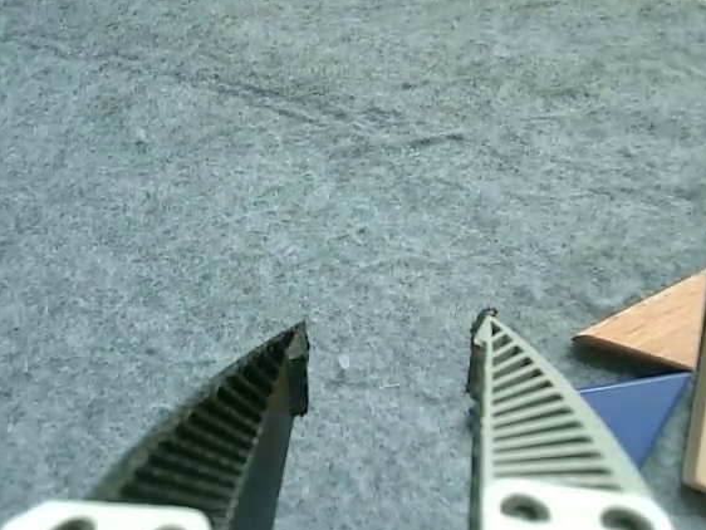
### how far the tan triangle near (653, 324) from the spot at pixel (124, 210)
~7.5 inches

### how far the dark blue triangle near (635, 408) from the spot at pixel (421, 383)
~2.5 inches

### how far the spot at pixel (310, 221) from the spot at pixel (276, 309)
~1.4 inches

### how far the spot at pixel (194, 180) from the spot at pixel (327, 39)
~3.3 inches

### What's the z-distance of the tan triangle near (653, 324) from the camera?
That's 7.0 inches.

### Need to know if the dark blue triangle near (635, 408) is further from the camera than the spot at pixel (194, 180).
No

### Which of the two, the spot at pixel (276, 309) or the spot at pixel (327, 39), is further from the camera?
Farther: the spot at pixel (327, 39)

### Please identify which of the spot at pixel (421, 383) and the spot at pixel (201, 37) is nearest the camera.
The spot at pixel (421, 383), it seems.

